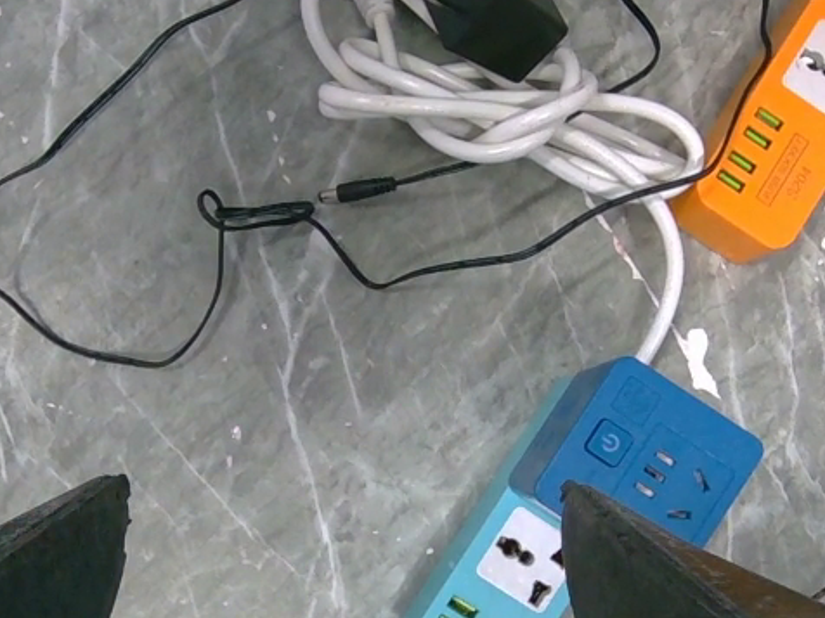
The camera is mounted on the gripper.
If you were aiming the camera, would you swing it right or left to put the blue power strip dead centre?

right

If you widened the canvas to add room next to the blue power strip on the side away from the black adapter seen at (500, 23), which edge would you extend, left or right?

right

